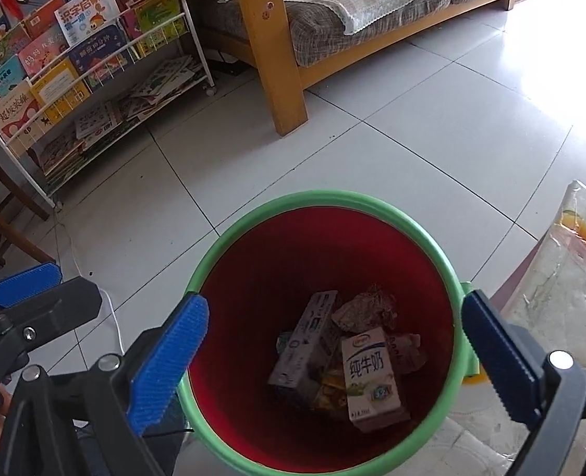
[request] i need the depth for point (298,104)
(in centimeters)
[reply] about 98.2 cm
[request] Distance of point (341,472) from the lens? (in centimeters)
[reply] about 16.3 cm
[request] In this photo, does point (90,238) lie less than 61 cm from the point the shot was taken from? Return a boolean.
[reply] false
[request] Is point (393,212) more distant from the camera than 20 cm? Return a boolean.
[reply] true
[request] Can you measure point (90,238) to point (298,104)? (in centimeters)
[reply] about 88.3 cm
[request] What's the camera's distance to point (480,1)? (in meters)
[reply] about 1.139 m
